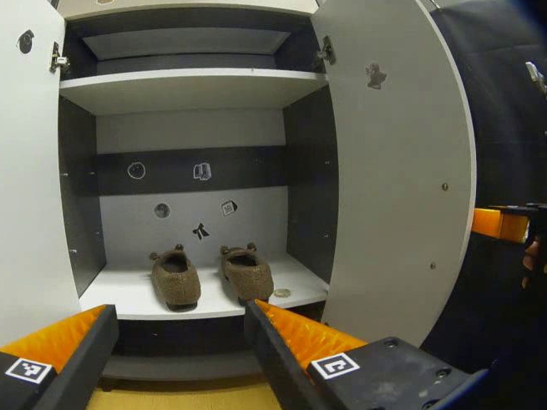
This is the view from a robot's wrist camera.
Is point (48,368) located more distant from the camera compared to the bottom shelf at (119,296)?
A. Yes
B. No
B
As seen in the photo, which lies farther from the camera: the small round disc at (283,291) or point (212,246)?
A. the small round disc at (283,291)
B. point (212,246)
B
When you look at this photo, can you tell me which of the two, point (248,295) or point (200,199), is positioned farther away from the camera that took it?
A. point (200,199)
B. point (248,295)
A
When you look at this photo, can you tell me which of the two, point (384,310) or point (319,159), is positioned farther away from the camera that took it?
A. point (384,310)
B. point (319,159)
B
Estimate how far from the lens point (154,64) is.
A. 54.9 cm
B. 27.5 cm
A
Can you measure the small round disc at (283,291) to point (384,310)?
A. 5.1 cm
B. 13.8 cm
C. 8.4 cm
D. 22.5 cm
D
